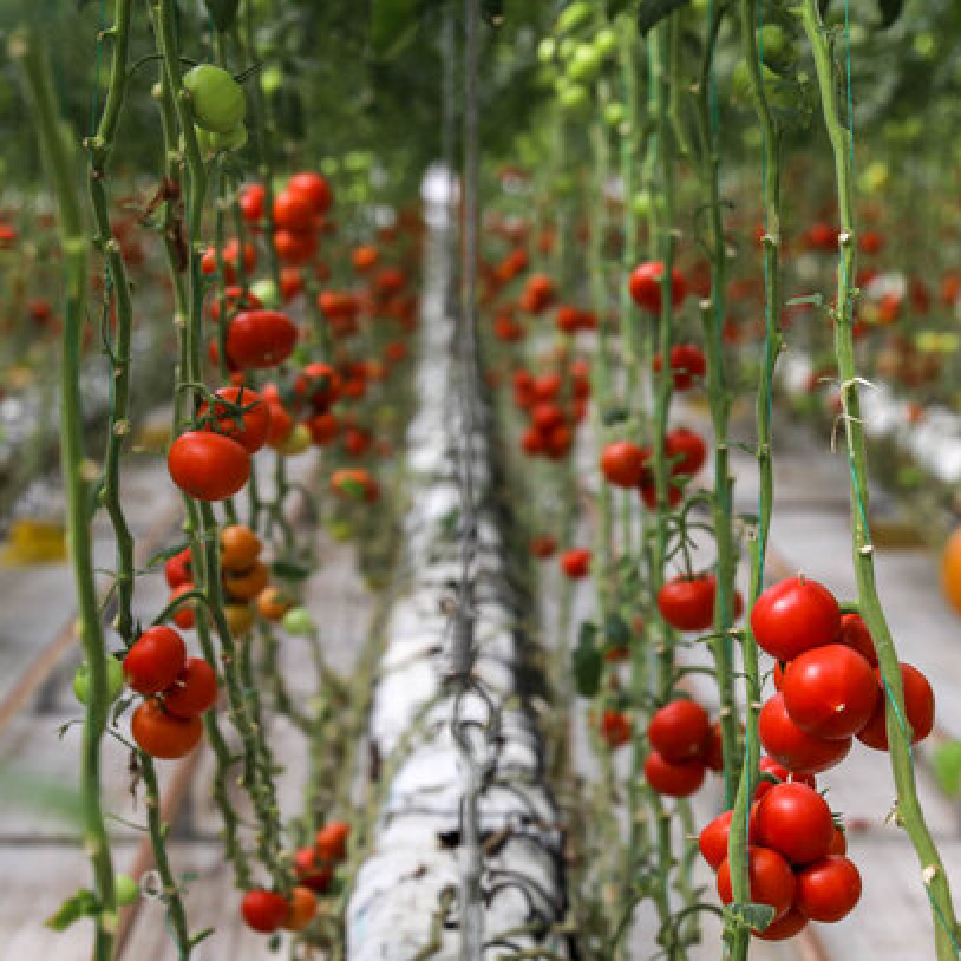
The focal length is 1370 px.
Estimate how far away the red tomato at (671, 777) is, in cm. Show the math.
Opposite edges: (643, 769), (704, 784)
Actual span ≈ 4.9 cm
Span in pixels = √((704 − 643)² + (784 − 769)²) = 63 px
Depth = focal length × actual span ÷ span in pixels = 1370 × 4.9 ÷ 63 = 106.6 cm
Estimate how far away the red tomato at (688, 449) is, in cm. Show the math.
Opposite edges: (685, 427), (685, 477)
Actual span ≈ 5.1 cm
Span in pixels = 477 − 427 = 50 px
Depth = focal length × actual span ÷ span in pixels = 1370 × 5.1 ÷ 50 = 139.7 cm
